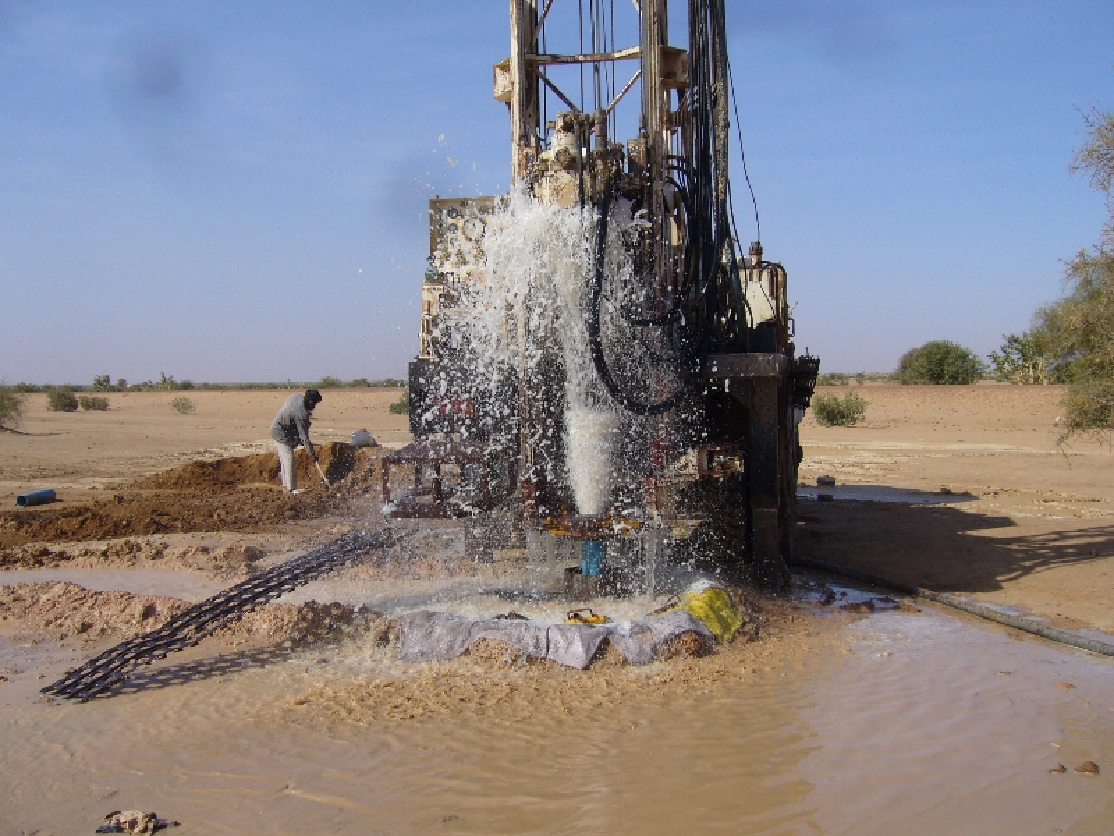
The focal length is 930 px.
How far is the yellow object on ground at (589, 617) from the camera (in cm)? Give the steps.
Opposite edges: (565, 616), (608, 619)
Real size ≈ 27.6 cm
Size in pixels = √((608 - 565)² + (619 - 616)²) = 43 px
Depth = focal length × real size / size in pixels = 930 × 27.6 / 43 = 596.9 cm
